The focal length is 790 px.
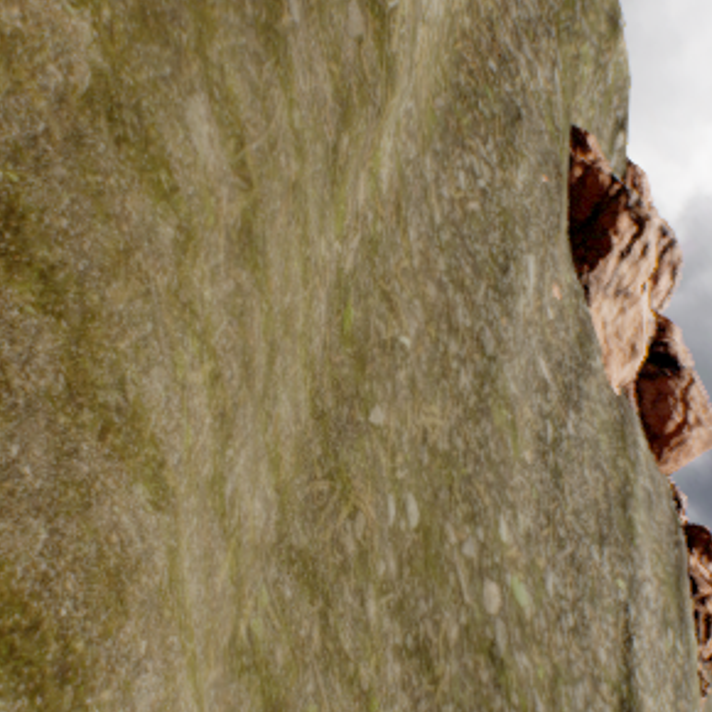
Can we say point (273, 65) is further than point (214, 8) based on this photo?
Yes

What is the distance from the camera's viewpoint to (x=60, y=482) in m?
9.23

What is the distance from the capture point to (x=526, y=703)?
27.4 metres

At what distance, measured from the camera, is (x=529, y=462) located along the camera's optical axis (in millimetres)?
34998

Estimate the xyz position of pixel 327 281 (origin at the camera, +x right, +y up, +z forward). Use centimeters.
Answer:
(-79, 191, 2124)

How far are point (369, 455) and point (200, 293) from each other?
1061cm

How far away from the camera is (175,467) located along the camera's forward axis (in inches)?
452

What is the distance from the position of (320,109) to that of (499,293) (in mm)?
17081

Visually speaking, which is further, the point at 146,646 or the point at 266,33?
the point at 266,33

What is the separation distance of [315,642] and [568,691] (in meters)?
17.2

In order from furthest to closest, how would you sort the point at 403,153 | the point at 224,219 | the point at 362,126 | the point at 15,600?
the point at 403,153, the point at 362,126, the point at 224,219, the point at 15,600

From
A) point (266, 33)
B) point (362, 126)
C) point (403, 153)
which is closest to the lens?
point (266, 33)

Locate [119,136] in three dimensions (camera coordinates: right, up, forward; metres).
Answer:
(-3.57, 3.24, 11.99)

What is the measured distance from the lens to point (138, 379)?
1109 centimetres

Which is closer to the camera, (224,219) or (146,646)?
(146,646)

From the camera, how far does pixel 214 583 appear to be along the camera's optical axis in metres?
13.5

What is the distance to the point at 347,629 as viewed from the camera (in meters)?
19.6

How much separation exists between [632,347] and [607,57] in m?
26.0

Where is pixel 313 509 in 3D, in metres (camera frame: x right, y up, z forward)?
(-1.09, -3.86, 19.18)

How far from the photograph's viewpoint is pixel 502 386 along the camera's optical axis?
110ft

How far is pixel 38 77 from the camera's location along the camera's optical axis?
427 inches

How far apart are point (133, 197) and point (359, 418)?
11990mm

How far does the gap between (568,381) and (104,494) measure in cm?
3690
